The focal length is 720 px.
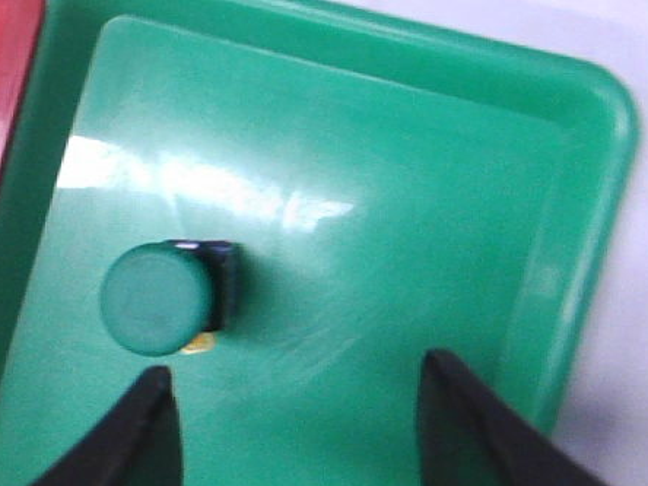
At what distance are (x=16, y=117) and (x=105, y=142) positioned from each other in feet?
0.127

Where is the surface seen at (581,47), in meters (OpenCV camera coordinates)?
(0.108, -0.082, 0.307)

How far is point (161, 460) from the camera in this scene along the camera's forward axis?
0.119 meters

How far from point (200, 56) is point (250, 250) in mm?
89

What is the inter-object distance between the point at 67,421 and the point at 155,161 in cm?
12.0

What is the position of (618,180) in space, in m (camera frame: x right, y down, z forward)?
(0.113, -0.024, 0.283)

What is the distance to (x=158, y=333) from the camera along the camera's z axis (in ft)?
0.768

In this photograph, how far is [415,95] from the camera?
31.0 centimetres

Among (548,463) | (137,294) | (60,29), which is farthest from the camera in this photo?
(60,29)

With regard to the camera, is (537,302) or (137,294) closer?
(137,294)

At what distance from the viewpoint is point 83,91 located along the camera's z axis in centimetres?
31.4

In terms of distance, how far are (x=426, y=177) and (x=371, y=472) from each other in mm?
127

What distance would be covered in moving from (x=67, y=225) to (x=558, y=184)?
212 millimetres

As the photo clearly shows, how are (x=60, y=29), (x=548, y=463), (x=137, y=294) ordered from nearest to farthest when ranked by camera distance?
(x=548, y=463) → (x=137, y=294) → (x=60, y=29)

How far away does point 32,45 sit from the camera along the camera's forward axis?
28.7 centimetres

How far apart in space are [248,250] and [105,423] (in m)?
0.219

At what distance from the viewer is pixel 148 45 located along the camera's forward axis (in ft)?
1.029

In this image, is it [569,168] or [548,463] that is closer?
[548,463]

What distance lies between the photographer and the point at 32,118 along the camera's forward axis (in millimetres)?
296

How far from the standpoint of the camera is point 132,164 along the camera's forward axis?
31.3cm

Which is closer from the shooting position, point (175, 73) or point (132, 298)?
point (132, 298)

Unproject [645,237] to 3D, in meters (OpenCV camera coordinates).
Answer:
(0.132, -0.003, 0.306)

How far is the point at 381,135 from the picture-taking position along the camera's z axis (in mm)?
310
